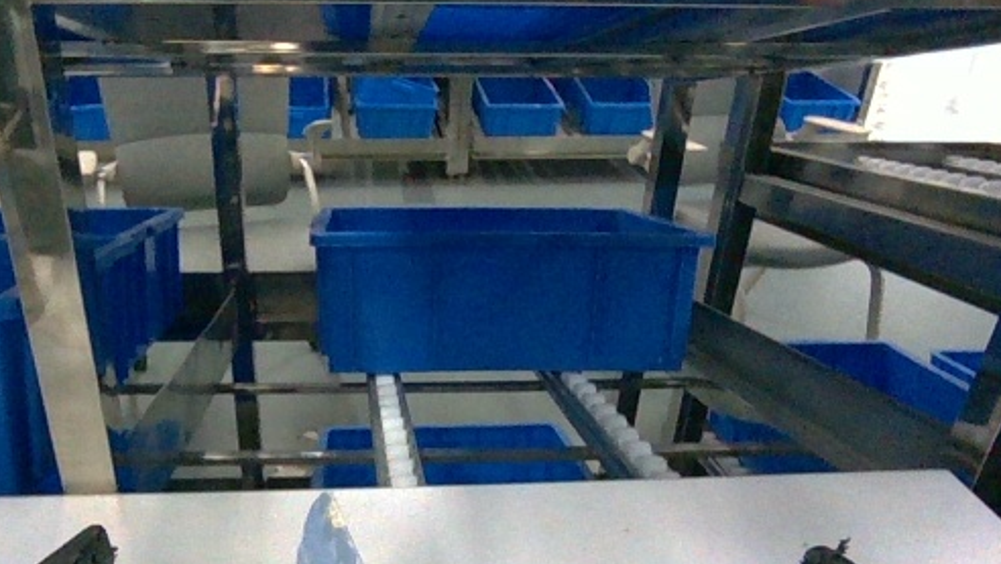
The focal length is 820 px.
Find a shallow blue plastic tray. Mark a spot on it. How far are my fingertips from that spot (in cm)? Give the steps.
Where the fingertips would meet: at (455, 555), depth ≈ 10.1 cm
Shallow blue plastic tray: at (422, 288), depth ≈ 94.3 cm
Ahead = object depth - fingertip depth = 94.3 - 10.1 = 84.2 cm
Right of the fingertips ≈ 3.6 cm
Down from the fingertips ≈ -11.9 cm
Straight-line distance = √(ahead² + right² + down²) = √(84.2² + 3.6² + (-11.9)²) = 85.1 cm
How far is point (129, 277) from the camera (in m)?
0.928
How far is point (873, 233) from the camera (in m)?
0.880
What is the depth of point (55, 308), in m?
0.498
